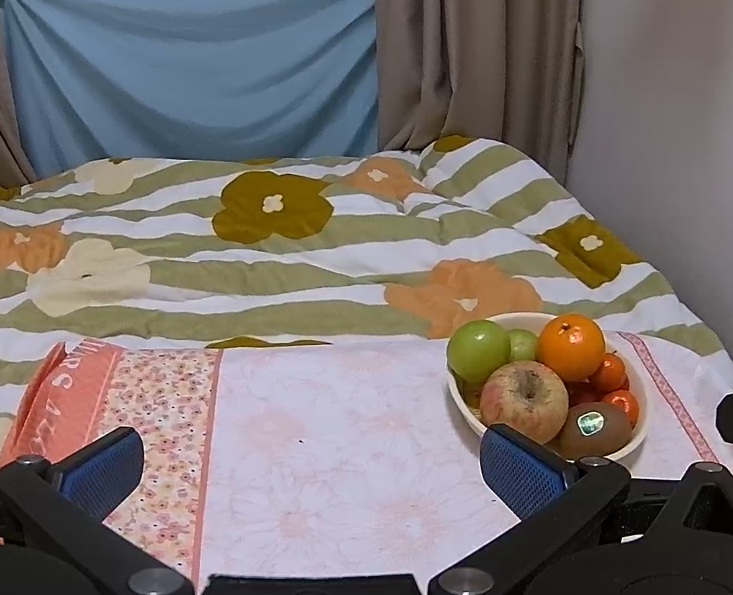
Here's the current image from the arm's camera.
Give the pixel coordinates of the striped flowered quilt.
(250, 246)

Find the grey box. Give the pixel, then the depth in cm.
Not in frame

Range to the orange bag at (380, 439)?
Orange bag not found

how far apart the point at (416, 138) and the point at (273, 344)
86.9 centimetres

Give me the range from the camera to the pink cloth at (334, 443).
42.4 centimetres

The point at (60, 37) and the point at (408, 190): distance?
113.4 centimetres

